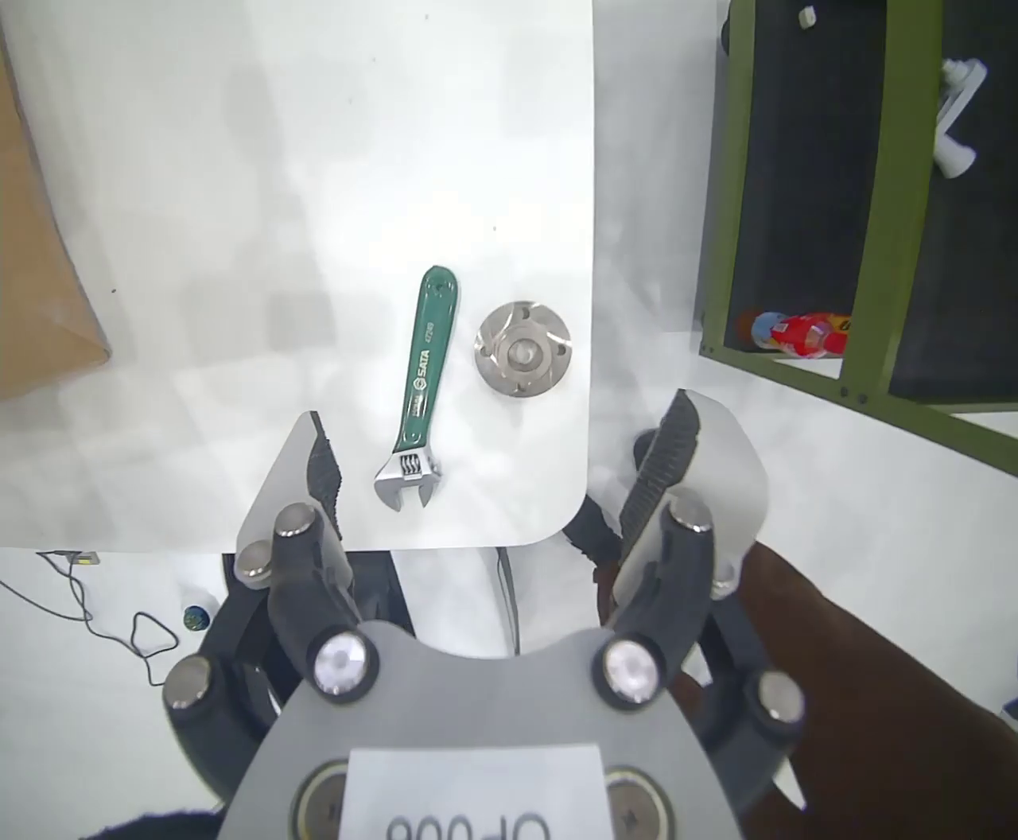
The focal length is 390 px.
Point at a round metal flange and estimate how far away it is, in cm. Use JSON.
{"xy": [521, 345], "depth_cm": 21.7}
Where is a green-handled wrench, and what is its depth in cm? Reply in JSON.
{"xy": [411, 464], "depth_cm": 24.7}
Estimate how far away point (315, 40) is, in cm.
18.3
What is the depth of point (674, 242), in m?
0.747
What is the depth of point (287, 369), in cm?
23.9
